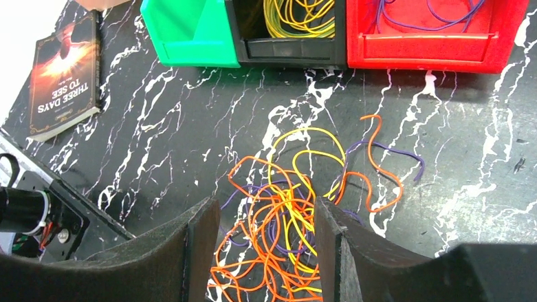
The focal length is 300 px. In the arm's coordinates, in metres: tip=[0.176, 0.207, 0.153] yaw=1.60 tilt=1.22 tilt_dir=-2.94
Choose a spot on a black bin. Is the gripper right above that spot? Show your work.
Black bin: pixel (315, 53)
Spot straight below the gripper: (336, 228)
Offset right in the image ≈ 0.001 m
Offset up in the image ≈ 0.160 m
Image right, in the arm's axes = (cos(yaw), sin(yaw)) = (cos(1.60), sin(1.60)) = (-0.029, 1.000)
Image up, in the arm's axes = (-sin(yaw), cos(yaw)) = (-1.000, -0.029)
Move = offset right × image right + offset up × image up = 0.001 × (-0.029, 1.000) + 0.160 × (-1.000, -0.029) = (-0.160, -0.004) m
Target = tip + move = (0.176, 0.207) + (-0.160, -0.004) = (0.016, 0.203) m
Length of the move = √((-0.160)² + (-0.004)²) = 0.160 m
Lined up (within 0.02 m)? 0.160 ≥ 0.02, so no
